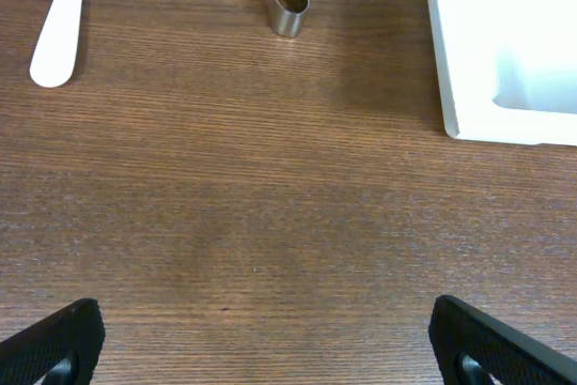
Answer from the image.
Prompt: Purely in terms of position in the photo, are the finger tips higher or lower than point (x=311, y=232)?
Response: In the photo, the finger tips appear lower than point (x=311, y=232).

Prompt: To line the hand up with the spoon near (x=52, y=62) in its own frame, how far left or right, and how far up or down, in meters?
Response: The gripper should go 0.120 m to the left and 0.054 m up.

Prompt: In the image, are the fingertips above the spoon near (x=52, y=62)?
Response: No.

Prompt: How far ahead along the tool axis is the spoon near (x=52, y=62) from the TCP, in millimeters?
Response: Something like 133 mm.

